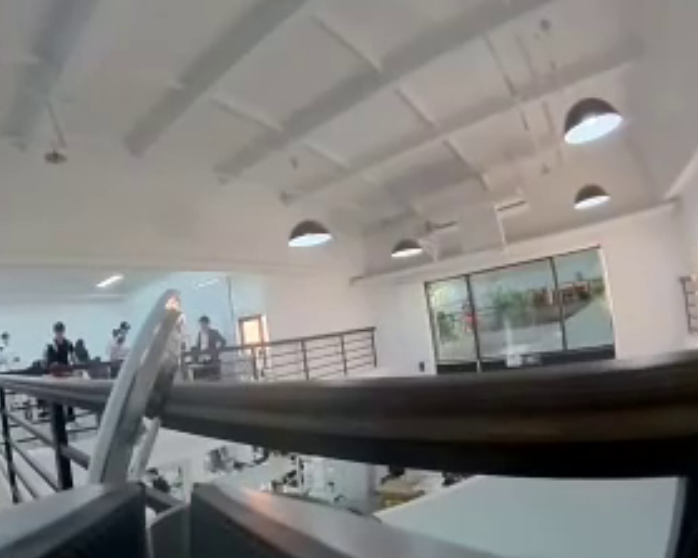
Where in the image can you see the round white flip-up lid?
(134,395)

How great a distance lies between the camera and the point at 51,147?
129.10 inches

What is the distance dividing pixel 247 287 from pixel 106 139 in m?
2.809

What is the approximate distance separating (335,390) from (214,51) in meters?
3.865

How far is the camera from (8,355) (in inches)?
133.59

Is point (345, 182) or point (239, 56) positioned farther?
point (345, 182)

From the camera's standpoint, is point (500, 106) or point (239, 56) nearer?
point (239, 56)

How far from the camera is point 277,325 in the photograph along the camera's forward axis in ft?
17.848

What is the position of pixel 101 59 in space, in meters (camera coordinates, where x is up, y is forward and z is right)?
(2.079, 2.651, -2.001)

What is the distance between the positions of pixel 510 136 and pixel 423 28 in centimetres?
249.8

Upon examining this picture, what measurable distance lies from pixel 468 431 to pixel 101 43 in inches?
146.10

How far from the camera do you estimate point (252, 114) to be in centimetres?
424.7

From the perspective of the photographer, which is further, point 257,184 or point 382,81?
point 257,184

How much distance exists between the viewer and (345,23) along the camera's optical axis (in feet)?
11.044

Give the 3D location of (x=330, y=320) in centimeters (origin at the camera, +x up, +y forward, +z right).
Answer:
(-64.5, 613.0, -27.8)

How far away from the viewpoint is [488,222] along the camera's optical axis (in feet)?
19.389

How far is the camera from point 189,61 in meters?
3.250

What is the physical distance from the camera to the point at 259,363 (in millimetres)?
5219
